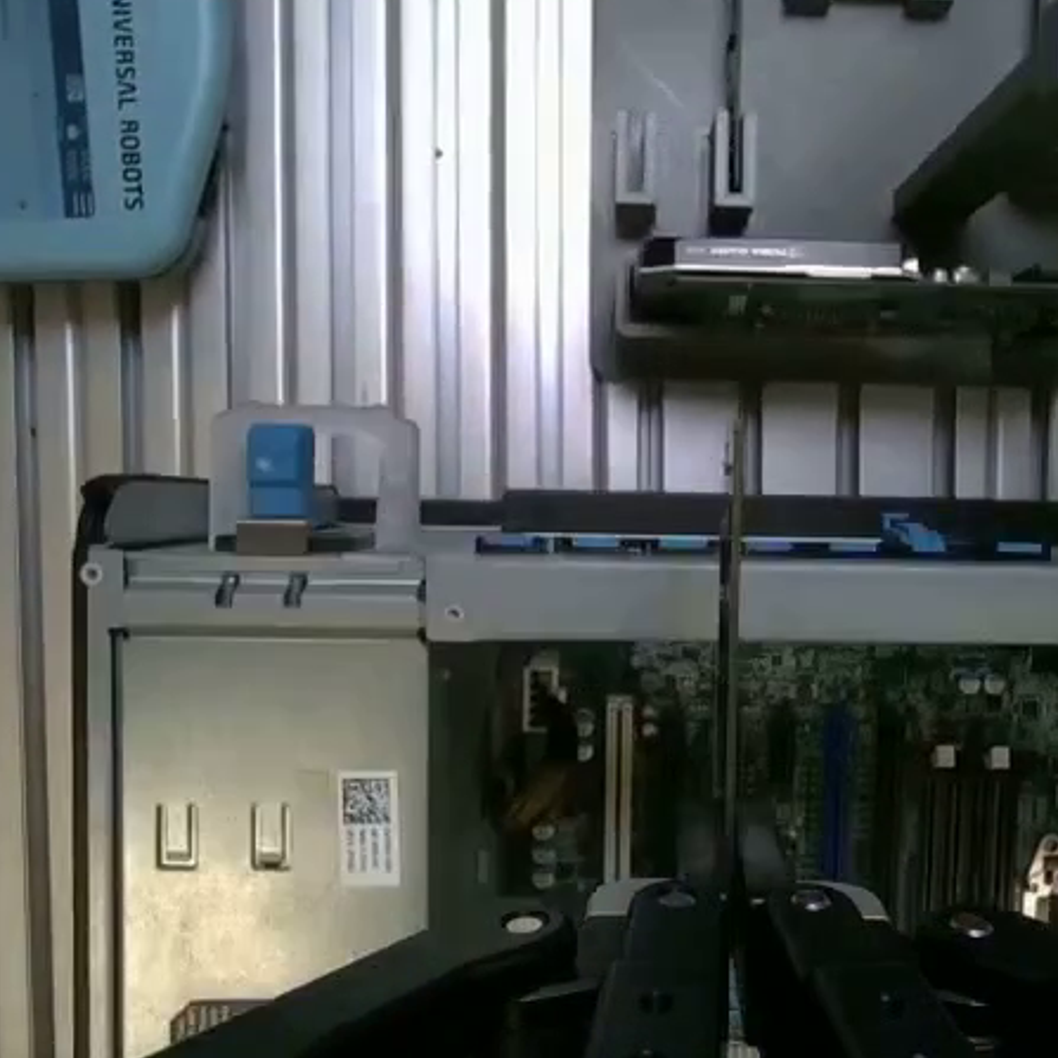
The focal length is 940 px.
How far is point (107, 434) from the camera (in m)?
0.35
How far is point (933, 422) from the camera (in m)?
0.37
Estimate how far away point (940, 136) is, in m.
0.36
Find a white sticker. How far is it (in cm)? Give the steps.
Pixel: (365, 794)
Endpoints: (369, 772), (369, 886)
Span in pixels = 886 - 772 = 114 px
Real span ≈ 2.5 cm
Distance from the camera = focal length * real span / span in pixels = 940 * 2.5 / 114 = 20.6 cm
